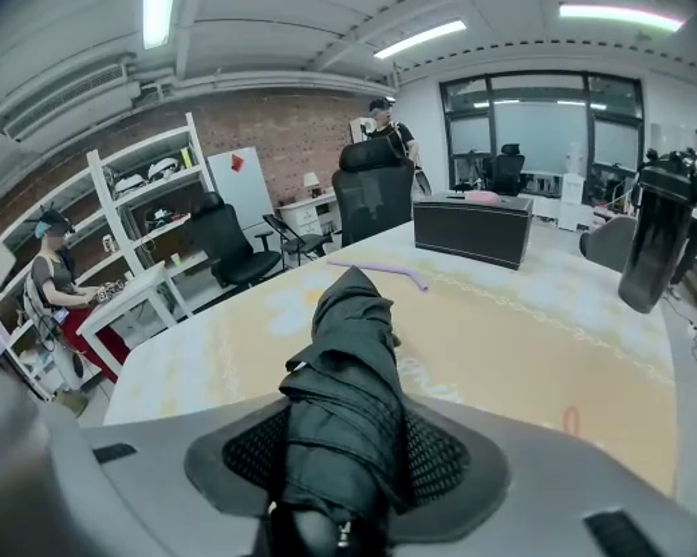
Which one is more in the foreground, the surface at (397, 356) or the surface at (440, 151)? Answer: The surface at (397, 356).
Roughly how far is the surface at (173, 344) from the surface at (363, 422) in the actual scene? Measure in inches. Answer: 14.8 inches.
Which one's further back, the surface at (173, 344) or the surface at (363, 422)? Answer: The surface at (173, 344).
